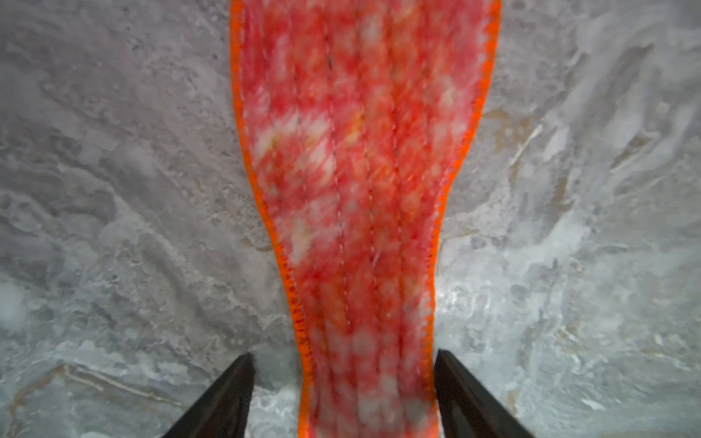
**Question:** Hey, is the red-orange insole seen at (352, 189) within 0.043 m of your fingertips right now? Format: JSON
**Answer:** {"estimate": false}

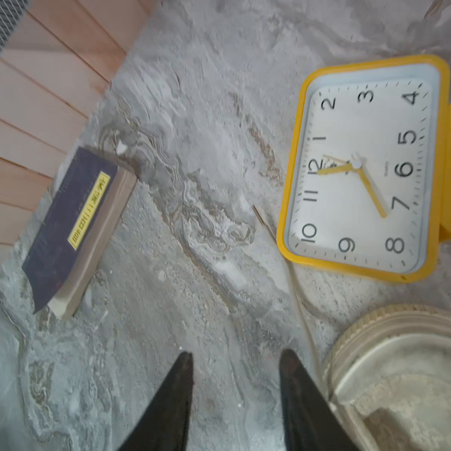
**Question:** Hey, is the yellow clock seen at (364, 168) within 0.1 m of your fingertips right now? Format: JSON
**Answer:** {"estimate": false}

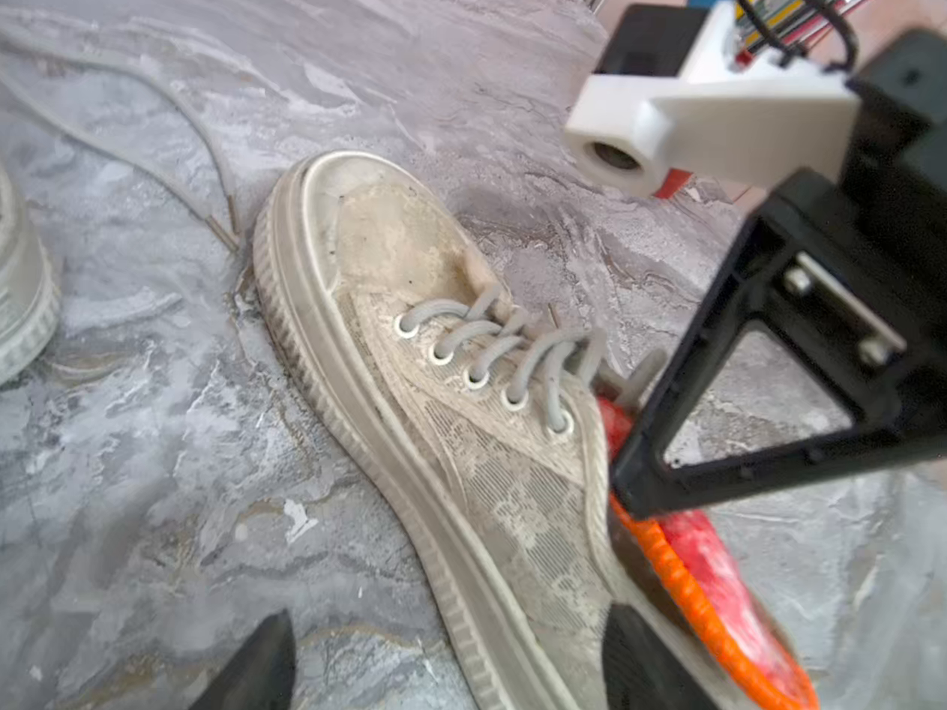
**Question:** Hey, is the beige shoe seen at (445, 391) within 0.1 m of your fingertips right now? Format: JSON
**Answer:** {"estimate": true}

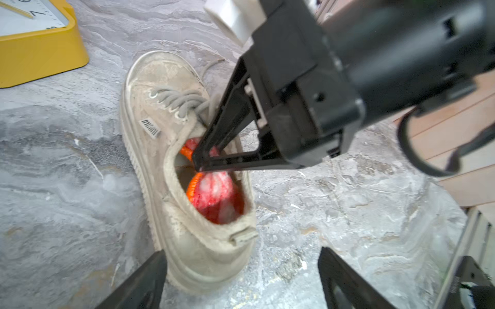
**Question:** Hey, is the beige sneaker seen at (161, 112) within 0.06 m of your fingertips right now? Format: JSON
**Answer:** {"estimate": false}

